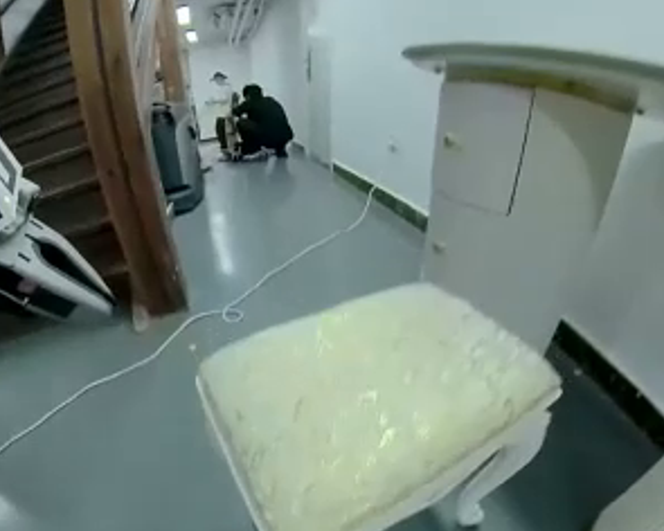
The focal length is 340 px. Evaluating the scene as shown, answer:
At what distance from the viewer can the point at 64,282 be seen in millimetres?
268

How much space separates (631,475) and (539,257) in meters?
0.599

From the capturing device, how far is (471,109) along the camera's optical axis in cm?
59.9

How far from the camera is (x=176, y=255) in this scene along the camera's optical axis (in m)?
1.245

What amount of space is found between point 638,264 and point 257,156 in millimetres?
3773

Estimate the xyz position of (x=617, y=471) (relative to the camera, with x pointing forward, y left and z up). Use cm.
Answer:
(54.8, -69.7, -45.1)

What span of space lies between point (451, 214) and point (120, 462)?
95.1cm

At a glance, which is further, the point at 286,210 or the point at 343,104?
the point at 343,104

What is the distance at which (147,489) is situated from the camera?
1.995ft

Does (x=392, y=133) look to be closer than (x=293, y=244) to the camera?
No

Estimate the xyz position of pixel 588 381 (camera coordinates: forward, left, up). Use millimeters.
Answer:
(833, -791, -311)

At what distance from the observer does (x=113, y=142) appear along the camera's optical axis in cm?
97.1

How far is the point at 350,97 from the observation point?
259.1 centimetres

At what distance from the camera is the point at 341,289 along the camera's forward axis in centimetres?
134.0

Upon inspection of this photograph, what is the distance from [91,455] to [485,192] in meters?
1.080

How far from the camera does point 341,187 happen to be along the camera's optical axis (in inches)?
105.60
